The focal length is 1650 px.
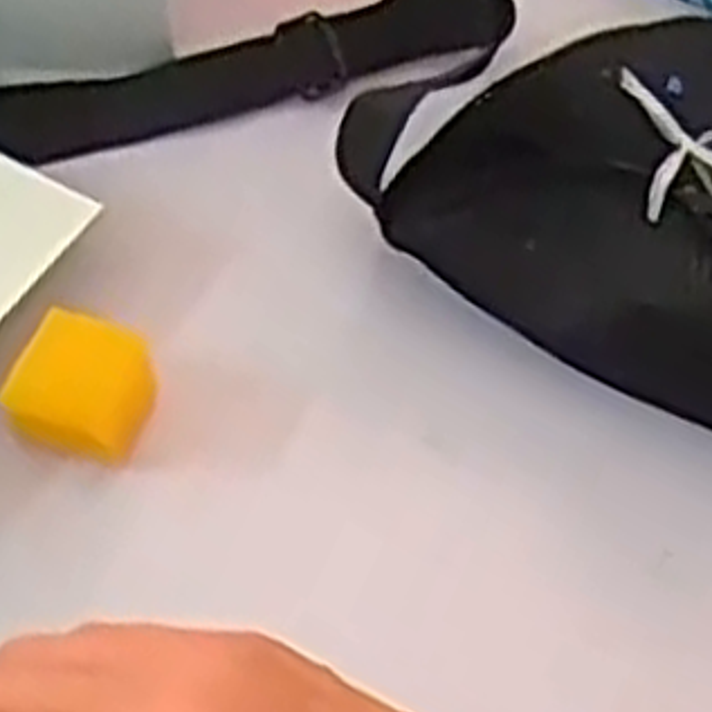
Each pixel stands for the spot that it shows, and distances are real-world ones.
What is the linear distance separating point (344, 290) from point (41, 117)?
129mm

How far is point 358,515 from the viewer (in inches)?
21.42

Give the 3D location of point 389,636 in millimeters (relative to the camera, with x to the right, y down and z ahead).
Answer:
(11, 89, 540)

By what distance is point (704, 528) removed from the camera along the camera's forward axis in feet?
1.73

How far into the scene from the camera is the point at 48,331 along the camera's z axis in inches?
21.05

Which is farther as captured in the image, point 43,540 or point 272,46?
point 272,46

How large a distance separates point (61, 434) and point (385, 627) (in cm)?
11.9

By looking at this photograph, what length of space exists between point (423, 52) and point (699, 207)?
13.5cm

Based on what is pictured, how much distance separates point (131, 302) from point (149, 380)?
3.8cm

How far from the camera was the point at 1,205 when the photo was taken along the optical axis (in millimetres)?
564

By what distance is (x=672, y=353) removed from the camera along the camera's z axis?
52.4 centimetres

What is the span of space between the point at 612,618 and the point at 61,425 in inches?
7.20

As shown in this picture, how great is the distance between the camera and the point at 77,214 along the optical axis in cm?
56.3

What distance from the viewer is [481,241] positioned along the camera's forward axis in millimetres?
543

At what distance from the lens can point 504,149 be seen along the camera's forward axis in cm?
56.4

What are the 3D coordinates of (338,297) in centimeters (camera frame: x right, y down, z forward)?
(-0.6, -2.0, 55.9)

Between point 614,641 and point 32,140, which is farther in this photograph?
point 32,140

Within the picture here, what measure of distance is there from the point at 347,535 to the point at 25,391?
0.11 metres

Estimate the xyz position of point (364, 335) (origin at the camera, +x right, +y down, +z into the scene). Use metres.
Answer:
(0.003, -0.007, 0.553)

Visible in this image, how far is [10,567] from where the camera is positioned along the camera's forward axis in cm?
53.5

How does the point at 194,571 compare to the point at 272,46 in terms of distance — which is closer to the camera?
the point at 194,571
